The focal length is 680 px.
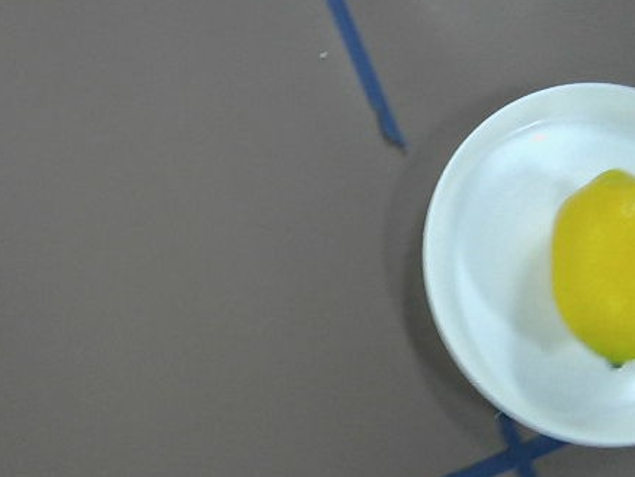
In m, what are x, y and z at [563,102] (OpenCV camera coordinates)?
(0.139, -0.077, 0.394)

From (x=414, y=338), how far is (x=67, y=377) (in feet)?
0.62

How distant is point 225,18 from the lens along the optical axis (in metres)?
0.40

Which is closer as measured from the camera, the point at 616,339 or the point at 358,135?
the point at 616,339

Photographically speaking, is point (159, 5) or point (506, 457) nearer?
point (506, 457)

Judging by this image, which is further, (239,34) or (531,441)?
(239,34)

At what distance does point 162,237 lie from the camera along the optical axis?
0.37 m

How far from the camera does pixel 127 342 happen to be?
36.3 centimetres

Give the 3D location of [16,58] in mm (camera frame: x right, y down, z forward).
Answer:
(-176, -105, 385)

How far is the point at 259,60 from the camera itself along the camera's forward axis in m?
0.40

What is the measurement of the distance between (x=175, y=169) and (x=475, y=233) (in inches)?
6.83

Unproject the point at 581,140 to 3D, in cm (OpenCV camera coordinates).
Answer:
(15.0, -5.6, 39.7)

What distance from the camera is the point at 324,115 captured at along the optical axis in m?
0.39

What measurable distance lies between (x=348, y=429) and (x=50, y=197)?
0.687 feet

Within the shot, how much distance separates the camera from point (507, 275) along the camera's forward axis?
38.3cm

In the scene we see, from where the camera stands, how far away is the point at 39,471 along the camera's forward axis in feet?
1.14

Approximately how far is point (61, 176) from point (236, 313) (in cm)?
12.6

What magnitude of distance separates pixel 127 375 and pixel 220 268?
0.08 m

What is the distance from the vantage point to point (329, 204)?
0.39 m

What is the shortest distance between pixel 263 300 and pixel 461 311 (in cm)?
10.9

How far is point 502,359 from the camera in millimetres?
374
